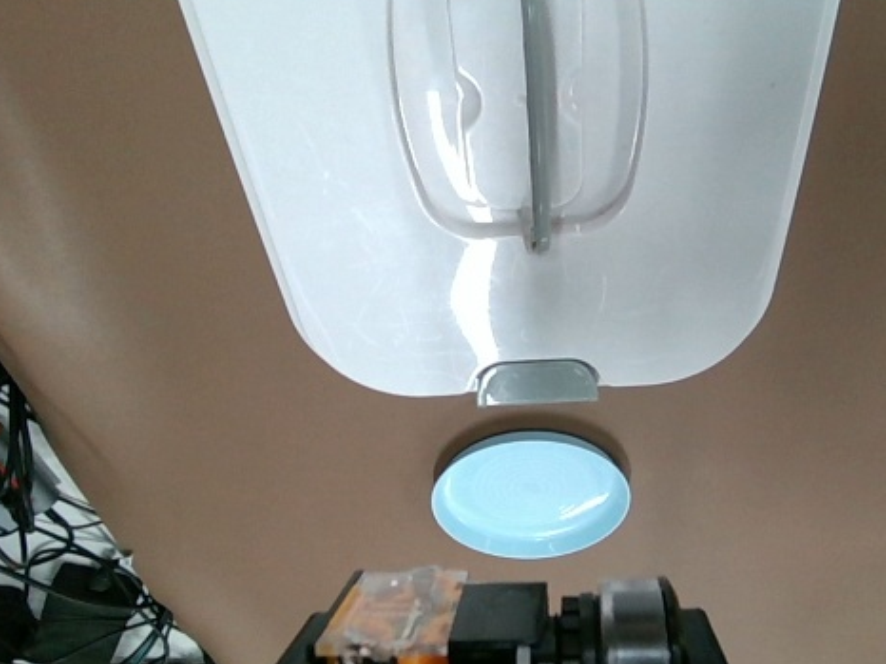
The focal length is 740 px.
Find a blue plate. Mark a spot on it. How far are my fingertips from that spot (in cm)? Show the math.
Where the fingertips would meet: pixel (506, 638), depth ≈ 16.4 cm
Blue plate: pixel (523, 495), depth ≈ 71.3 cm
Forward = object depth − fingertip depth = 71.3 − 16.4 = 54.9 cm
Right of the fingertips ≈ -2.0 cm
Down from the fingertips ≈ 6.1 cm
Distance = √(forward² + right² + down²) = √(54.9² + (-2.0)² + 6.1²) = 55.3 cm
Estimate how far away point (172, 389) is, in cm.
59.8
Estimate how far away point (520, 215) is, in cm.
32.3
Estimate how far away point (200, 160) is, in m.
0.462
